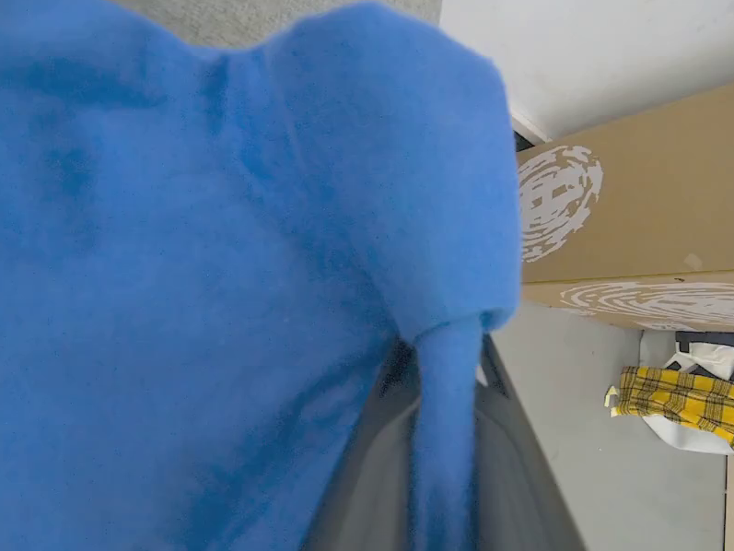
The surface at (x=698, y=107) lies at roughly 49 centimeters from the camera.
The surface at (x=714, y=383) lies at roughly 83 centimeters from the camera.
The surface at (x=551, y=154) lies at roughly 68 centimeters from the camera.
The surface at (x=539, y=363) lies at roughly 84 centimeters from the camera.
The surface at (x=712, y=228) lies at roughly 45 centimeters from the camera.
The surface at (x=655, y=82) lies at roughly 57 centimeters from the camera.
